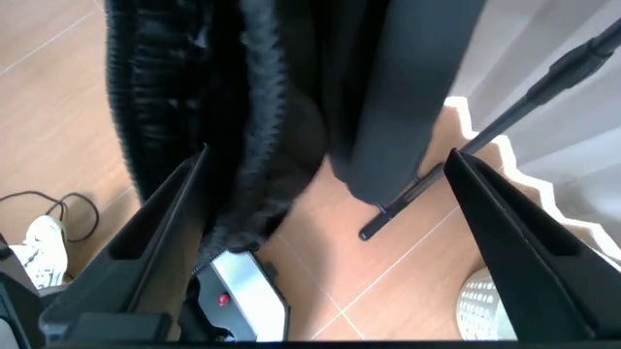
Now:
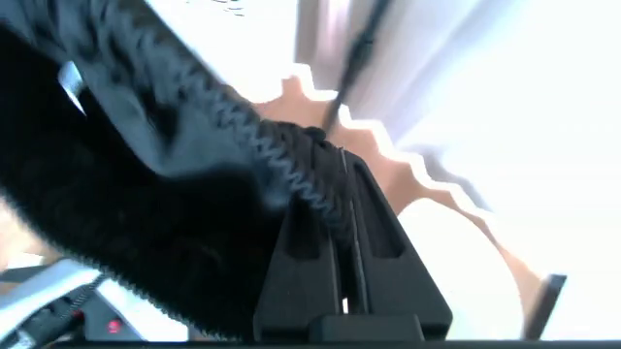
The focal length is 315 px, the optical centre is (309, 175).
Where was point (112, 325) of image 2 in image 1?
[221, 298]
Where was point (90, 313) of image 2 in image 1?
[203, 282]
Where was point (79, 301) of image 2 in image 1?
[197, 269]
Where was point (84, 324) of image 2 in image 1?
[199, 291]
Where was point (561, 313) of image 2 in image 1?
out of view
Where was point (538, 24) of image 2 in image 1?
out of view
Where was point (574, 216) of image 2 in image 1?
out of view
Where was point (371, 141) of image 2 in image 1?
[497, 156]
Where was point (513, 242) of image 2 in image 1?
out of view
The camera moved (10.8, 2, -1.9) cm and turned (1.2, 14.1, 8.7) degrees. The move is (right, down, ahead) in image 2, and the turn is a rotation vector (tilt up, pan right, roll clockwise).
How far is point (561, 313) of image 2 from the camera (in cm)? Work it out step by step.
Match in image 1: out of view, so can't triangulate
Depth by eye: about 103.2 cm
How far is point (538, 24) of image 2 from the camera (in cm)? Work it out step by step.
Match in image 1: out of view, so can't triangulate
Depth by eye: about 57.7 cm
